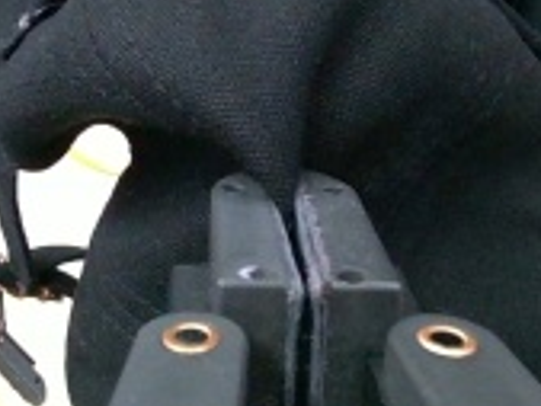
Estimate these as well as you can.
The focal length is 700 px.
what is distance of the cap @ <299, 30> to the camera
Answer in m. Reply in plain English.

The depth of the cap @ <299, 30> is 0.108m.

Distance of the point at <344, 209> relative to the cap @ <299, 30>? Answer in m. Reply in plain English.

The vector from the cap @ <299, 30> to the point at <344, 209> has a length of 0.030m.

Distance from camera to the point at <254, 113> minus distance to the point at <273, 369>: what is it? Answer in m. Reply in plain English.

Subtracting the depth of the point at <273, 369> from that of the point at <254, 113> gives 0.021m.

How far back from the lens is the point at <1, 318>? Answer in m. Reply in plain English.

The distance between the lens and the point at <1, 318> is 0.369m.

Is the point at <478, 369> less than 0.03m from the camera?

No.

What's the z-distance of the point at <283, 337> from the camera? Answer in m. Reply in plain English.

The z-distance from the camera to the point at <283, 337> is 0.081m.

